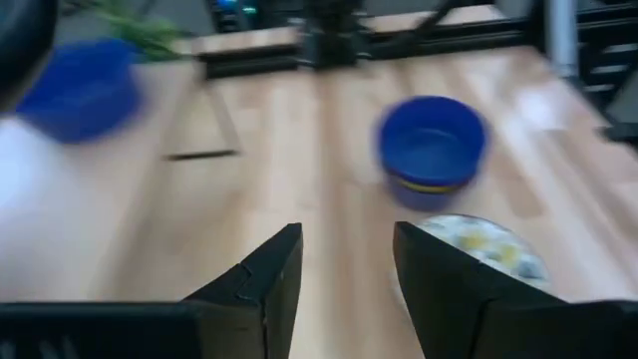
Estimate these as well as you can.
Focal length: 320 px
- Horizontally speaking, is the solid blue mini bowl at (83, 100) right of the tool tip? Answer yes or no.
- no
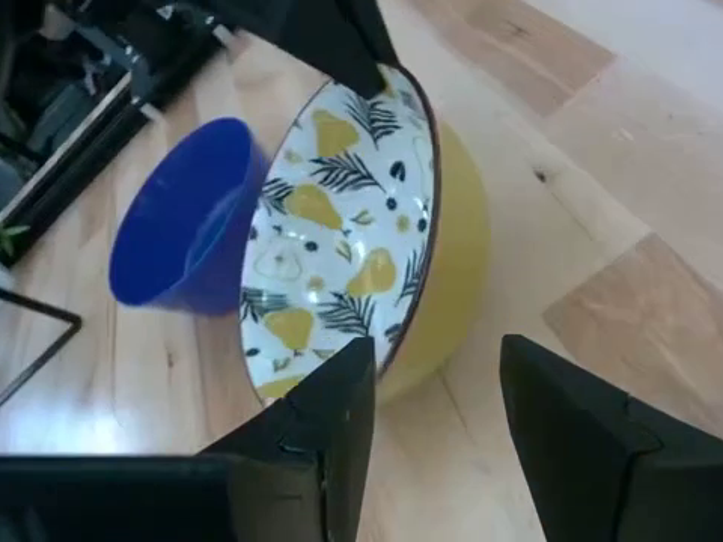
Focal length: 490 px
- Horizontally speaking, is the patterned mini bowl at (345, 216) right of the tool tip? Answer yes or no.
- no
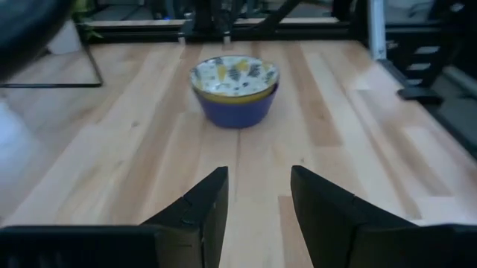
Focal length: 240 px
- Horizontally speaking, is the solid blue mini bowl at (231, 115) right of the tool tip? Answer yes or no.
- no
